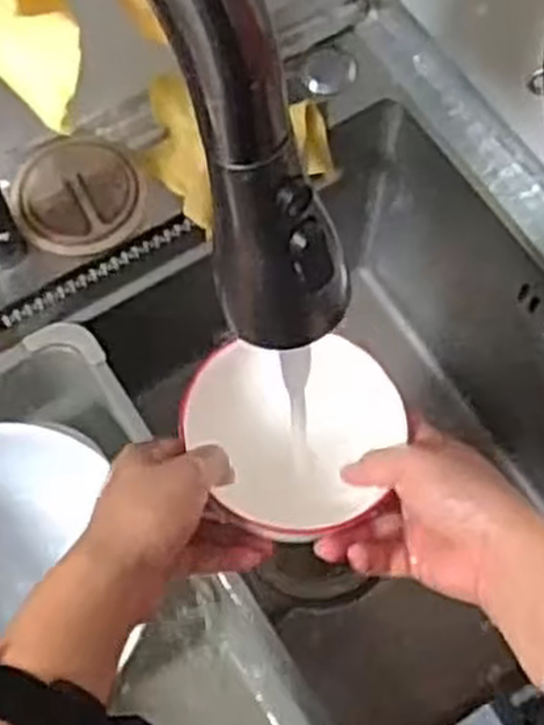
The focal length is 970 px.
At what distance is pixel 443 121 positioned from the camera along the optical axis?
2.081 feet

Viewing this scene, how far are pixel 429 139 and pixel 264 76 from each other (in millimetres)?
372

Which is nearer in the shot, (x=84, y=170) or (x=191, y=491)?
(x=191, y=491)

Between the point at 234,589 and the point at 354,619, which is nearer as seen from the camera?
the point at 234,589

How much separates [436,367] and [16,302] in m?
0.344

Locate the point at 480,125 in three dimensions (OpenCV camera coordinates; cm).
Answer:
(12.9, -14.7, 61.4)

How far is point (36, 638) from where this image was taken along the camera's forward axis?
1.232 ft

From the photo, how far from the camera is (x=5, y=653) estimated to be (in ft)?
1.215

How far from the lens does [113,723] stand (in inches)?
15.65

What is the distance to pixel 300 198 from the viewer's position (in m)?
0.313

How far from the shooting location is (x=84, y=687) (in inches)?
14.82

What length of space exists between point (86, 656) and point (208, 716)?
0.238 m

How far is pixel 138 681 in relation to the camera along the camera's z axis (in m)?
0.598

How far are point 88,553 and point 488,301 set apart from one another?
372 millimetres

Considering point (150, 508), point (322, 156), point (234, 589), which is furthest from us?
point (322, 156)

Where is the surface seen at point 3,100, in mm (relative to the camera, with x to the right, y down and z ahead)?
(-164, -159, 592)

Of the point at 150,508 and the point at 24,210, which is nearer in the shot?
the point at 150,508

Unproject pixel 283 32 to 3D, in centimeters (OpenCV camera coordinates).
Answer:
(0.7, -21.3, 63.7)

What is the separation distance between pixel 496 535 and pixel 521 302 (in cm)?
23.7

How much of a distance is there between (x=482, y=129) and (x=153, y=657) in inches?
15.37

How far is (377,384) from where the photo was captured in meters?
0.515

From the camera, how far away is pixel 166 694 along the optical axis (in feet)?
1.958

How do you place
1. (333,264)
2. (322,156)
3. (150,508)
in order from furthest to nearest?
(322,156), (150,508), (333,264)
